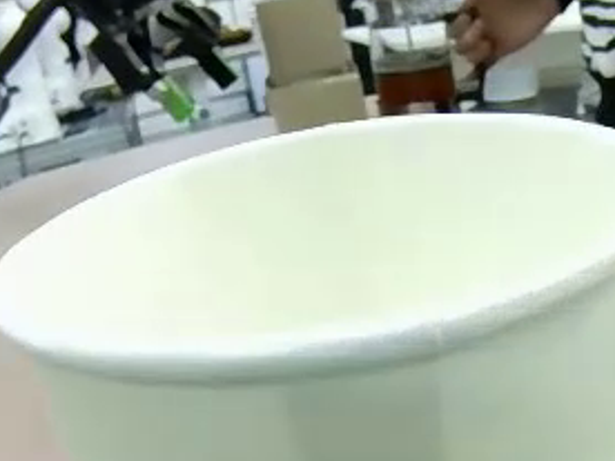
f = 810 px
Is distance camera to point <591, 401> smaller than 4.2 centimetres? Format: JSON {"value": false}
Is distance camera to point <83, 266> smaller than 20 centimetres? Format: JSON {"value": true}
Is distance camera to point <141, 154> smaller than 80 centimetres? Format: JSON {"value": false}
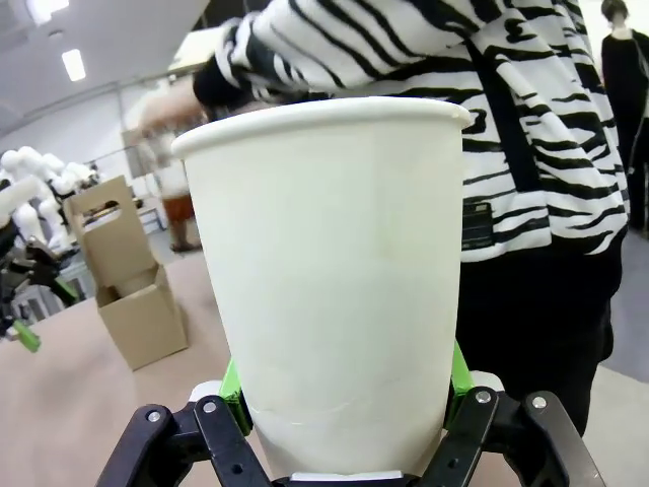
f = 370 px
Is distance camera to point <626, 160> smaller than 400 centimetres? Format: JSON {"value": true}
Is distance camera to point <176, 42> smaller than 200 centimetres? Format: JSON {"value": false}
Is distance camera to point <509, 116> smaller than 40 centimetres? Format: JSON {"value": true}
